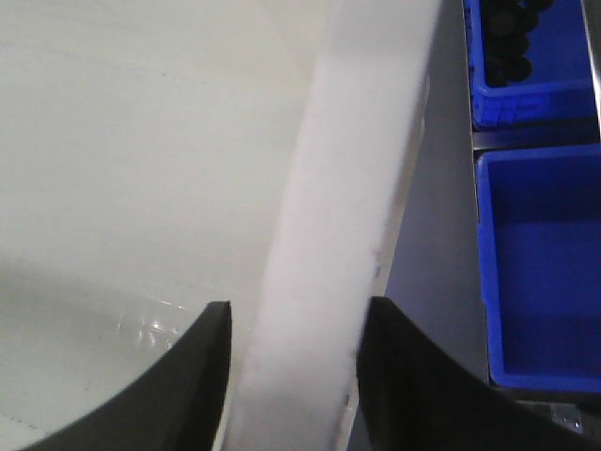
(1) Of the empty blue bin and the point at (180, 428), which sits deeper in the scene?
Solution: empty blue bin
